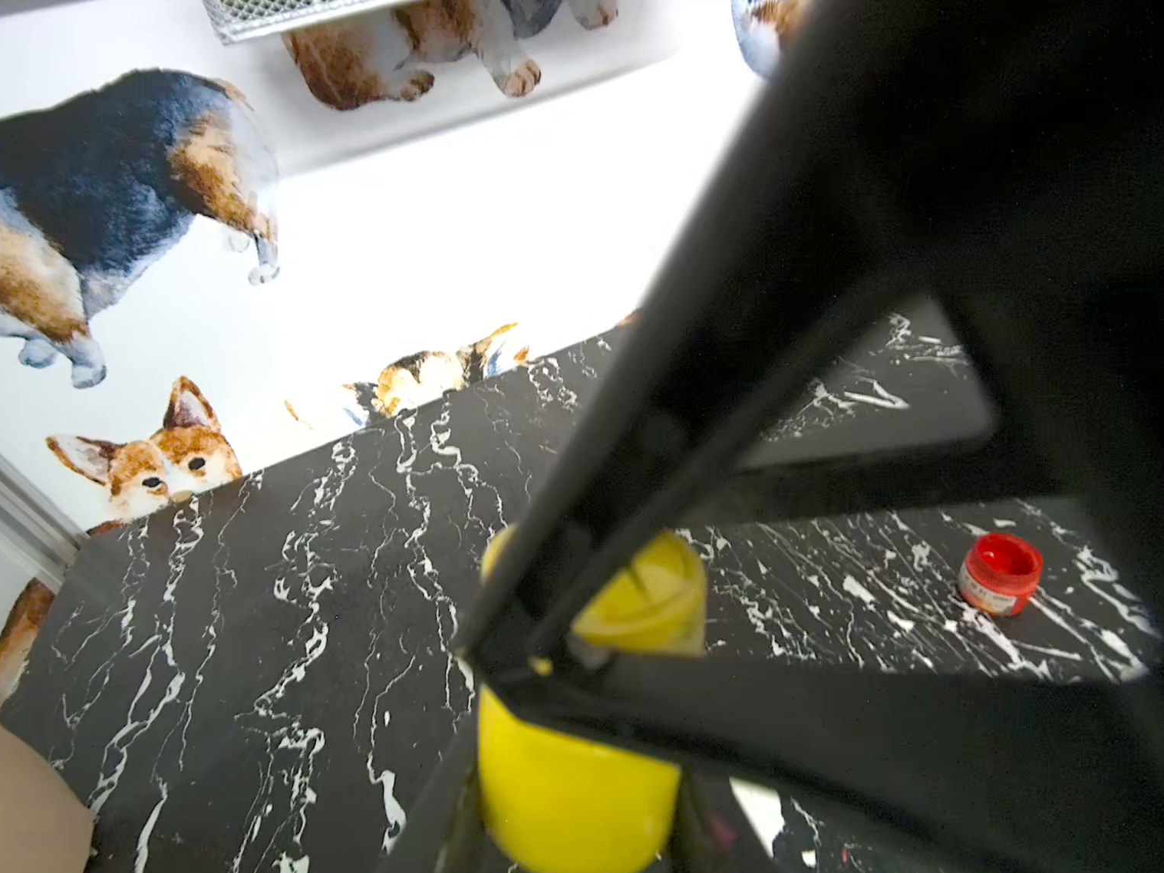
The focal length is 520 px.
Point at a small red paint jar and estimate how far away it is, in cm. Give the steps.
Position in the image: (1005, 564)
Edges: (982, 610), (1018, 538)
Apparent span = sqrt((1018 - 982)^2 + (610 - 538)^2) = 80 px
Actual span ≈ 4.3 cm
Distance = focal length * actual span / apparent span = 520 * 4.3 / 80 = 27.9 cm
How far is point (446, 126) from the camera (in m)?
0.514
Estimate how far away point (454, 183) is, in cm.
54.0
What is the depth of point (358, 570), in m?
0.418
